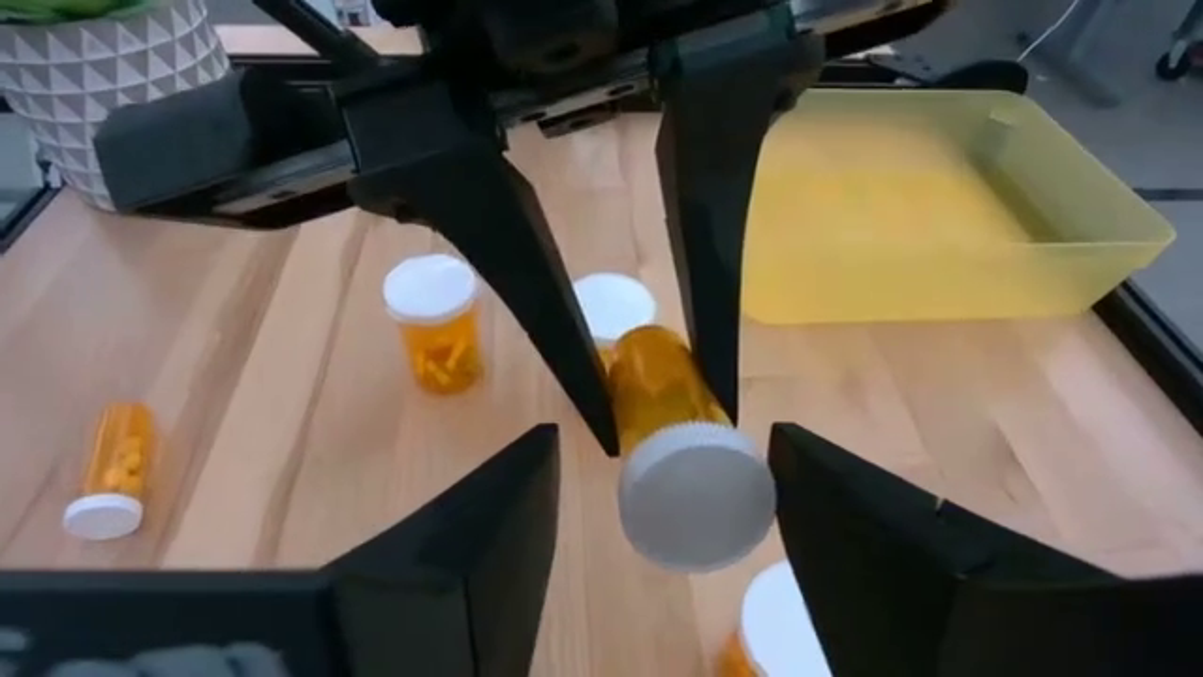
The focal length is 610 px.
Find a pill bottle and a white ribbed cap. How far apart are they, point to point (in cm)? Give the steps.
Pill bottle: at (433, 288), depth ≈ 29.9 cm
White ribbed cap: at (782, 649), depth ≈ 19.4 cm
Offset in the image plane ≈ 18.8 cm
Depth offset = 29.9 − 19.4 = 10.5 cm
Straight-line distance = √(offset in the image plane² + depth offset²) = √(18.8² + 10.5²) = 21.5 cm
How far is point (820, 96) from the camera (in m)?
0.456
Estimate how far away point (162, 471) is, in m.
0.298
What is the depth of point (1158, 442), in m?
0.331
